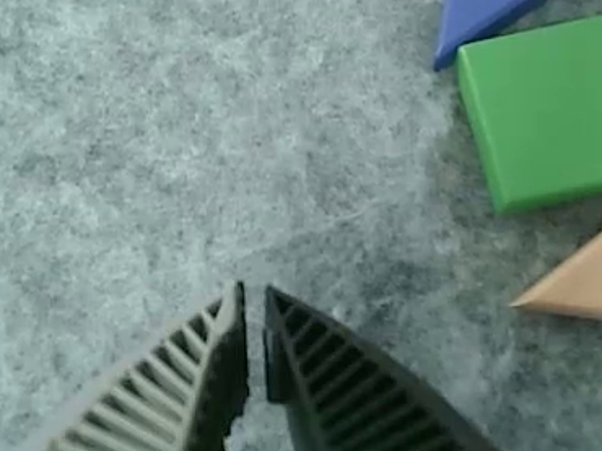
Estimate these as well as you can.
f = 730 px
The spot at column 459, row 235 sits 0.151 m from the camera.
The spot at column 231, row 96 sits 0.161 m from the camera.
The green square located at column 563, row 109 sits 0.144 m from the camera.
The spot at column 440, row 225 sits 0.152 m from the camera.
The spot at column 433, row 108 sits 0.157 m from the camera.
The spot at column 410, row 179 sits 0.154 m from the camera.
